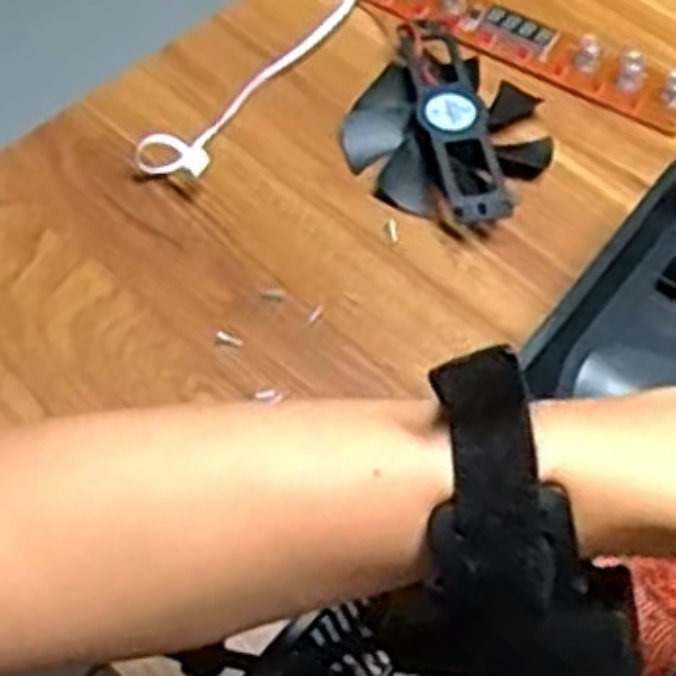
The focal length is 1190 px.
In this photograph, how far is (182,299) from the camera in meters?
0.577

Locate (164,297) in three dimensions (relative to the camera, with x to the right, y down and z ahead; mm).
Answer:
(-84, -20, 578)

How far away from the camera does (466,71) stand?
2.115ft

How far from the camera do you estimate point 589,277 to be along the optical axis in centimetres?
52.7

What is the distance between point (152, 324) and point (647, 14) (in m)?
0.347

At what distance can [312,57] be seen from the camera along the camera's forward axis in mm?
658

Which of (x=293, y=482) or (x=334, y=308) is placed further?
(x=334, y=308)

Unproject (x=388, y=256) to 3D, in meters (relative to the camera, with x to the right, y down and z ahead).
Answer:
(0.025, -0.040, 0.593)

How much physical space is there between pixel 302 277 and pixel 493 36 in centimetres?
19.1

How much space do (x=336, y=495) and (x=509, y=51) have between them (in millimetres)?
418

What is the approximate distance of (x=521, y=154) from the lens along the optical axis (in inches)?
24.82

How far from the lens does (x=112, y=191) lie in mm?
607

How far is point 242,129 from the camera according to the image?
637 millimetres

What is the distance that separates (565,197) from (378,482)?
0.346 m

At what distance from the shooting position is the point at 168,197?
609 millimetres

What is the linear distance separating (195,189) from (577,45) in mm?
229

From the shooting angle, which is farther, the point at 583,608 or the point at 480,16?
the point at 480,16

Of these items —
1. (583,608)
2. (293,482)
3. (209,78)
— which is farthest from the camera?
(209,78)

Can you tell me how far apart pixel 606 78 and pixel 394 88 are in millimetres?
116

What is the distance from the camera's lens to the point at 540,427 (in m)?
0.313

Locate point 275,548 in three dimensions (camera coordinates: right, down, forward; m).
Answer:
(-0.016, 0.054, 0.309)

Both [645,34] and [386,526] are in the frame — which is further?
[645,34]

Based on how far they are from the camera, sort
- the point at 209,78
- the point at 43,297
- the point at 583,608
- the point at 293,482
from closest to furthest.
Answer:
the point at 293,482, the point at 583,608, the point at 43,297, the point at 209,78
